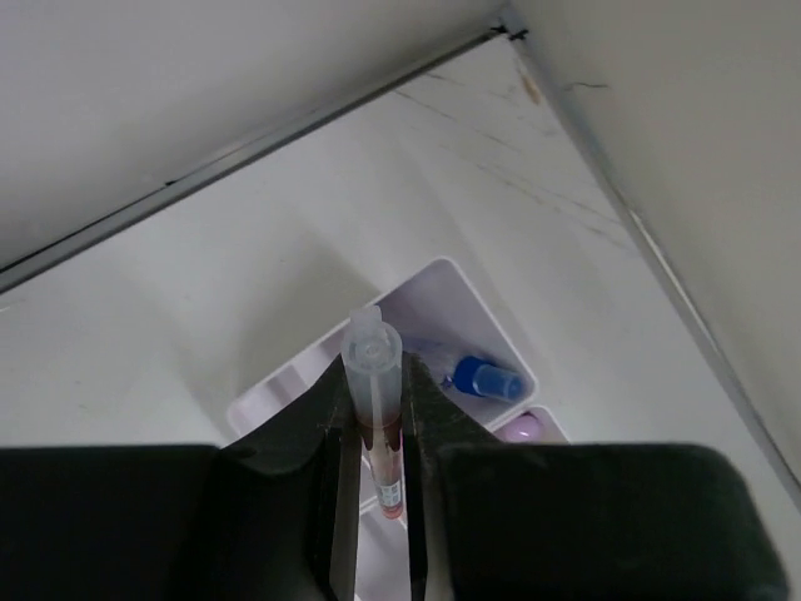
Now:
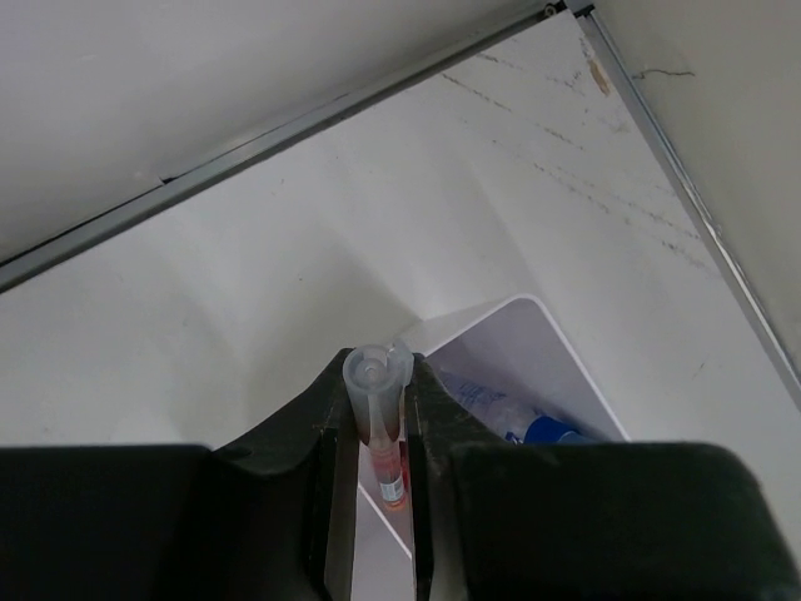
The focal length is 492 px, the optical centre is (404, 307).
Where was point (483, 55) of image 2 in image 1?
[431, 75]
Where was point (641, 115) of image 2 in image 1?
[569, 121]
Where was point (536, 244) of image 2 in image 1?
[478, 230]
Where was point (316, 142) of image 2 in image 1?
[291, 149]
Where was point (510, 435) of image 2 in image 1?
[446, 375]
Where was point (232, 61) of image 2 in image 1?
[221, 86]
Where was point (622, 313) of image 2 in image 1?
[554, 287]
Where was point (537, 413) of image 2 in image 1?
[465, 354]
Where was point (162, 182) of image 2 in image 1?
[165, 184]
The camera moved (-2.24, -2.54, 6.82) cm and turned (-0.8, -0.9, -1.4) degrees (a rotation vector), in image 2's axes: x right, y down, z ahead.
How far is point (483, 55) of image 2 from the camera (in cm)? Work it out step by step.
In image 1: (431, 75)
Lens distortion: small
With the camera's turn undone = (431, 75) rotated by (0.8, 0.9, 1.4) degrees = (445, 67)
Shift in x = 445 - 483 = -38 px
Pixels from centre = 445 - 404 = 41 px
Depth = (focal length * move right - pixels from centre * move ahead) / shift = (492 * (-2.24) - 41 * 6.82) / (-38) = (-1102.08 - 279.62) / (-38) = -1381.7 / (-38) = 36.4 cm
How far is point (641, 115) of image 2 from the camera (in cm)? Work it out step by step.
In image 1: (569, 121)
Lens distortion: small
With the camera's turn undone = (569, 121) rotated by (0.8, 0.9, 1.4) degrees = (583, 116)
Shift in x = 583 - 641 = -58 px
Pixels from centre = 583 - 404 = 179 px
Depth = (focal length * move right - pixels from centre * move ahead) / shift = (492 * (-2.24) - 179 * 6.82) / (-58) = (-1102.08 - 1220.78) / (-58) = -2322.86 / (-58) = 40.0 cm
